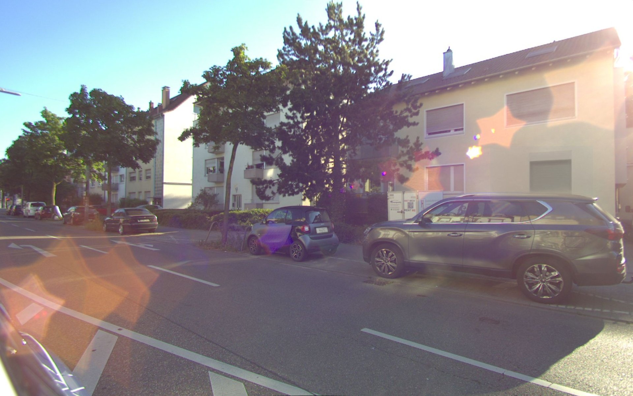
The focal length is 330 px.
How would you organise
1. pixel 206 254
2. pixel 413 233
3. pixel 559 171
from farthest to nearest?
pixel 559 171 > pixel 206 254 > pixel 413 233

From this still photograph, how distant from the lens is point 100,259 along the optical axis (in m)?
9.19

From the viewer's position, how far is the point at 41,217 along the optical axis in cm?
3292

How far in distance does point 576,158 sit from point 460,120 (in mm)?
5333

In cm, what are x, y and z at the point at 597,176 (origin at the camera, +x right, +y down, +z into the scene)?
(1189, -82, 1369)

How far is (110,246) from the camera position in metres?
12.4

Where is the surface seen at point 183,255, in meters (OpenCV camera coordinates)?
(-4.11, 1.82, 10.52)

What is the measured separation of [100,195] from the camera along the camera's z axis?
179ft

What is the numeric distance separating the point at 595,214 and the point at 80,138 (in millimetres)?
22535

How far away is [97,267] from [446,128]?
16.9 meters

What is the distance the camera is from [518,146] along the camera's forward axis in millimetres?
15576

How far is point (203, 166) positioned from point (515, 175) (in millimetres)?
28066

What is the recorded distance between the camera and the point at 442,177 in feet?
59.3

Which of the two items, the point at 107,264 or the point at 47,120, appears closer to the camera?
the point at 107,264

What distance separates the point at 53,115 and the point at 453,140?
118ft

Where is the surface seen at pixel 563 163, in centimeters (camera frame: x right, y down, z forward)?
(1112, -144, 1451)

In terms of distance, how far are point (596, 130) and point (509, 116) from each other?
11.1 ft

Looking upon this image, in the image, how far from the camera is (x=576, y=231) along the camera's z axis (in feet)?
16.9

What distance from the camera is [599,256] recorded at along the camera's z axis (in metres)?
5.00

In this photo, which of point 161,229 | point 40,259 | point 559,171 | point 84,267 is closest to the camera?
point 84,267

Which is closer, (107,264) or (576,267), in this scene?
(576,267)

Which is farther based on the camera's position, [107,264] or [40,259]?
[40,259]

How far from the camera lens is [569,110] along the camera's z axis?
14424mm
